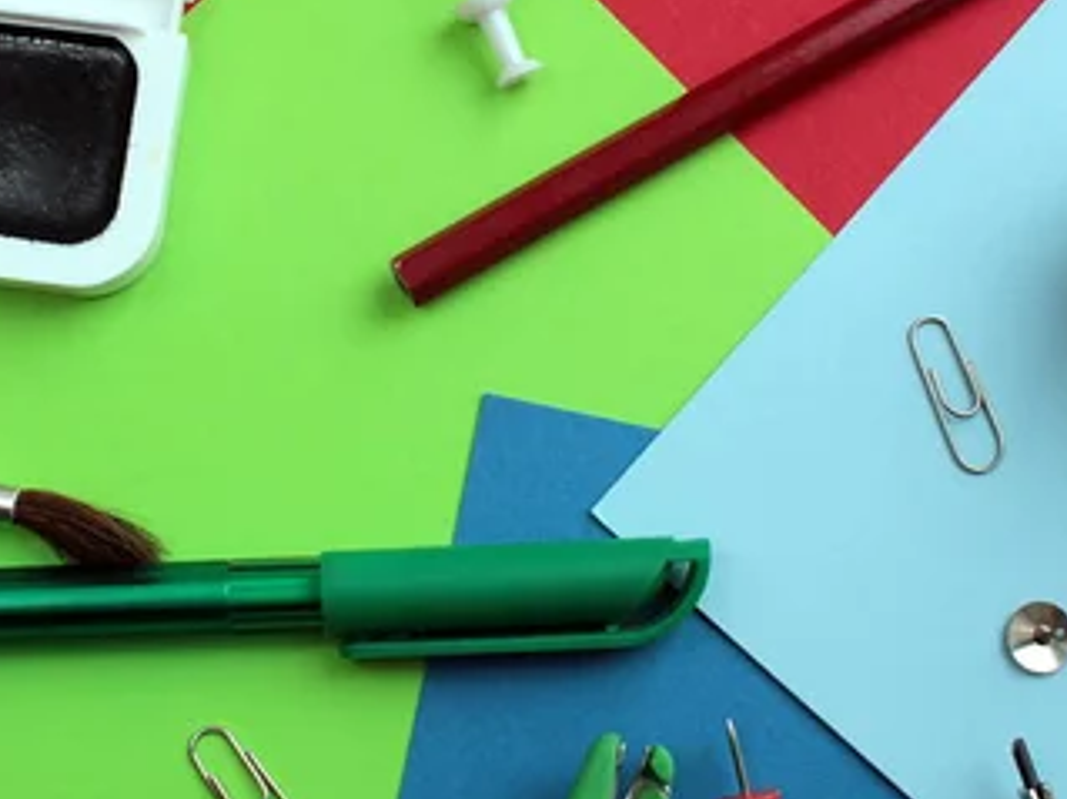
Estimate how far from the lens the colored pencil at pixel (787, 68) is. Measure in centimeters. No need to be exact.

35 cm.

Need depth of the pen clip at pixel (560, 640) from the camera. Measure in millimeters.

Around 341 mm.

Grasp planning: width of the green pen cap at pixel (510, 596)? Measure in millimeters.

13 mm

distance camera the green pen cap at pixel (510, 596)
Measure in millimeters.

Estimated at 337 mm.

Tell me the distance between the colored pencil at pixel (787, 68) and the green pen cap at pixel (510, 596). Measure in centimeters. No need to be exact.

Approximately 7 cm.

